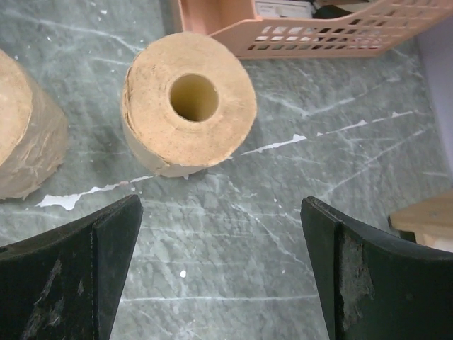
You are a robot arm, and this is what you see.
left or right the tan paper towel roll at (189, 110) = left
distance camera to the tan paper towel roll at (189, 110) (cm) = 26.5
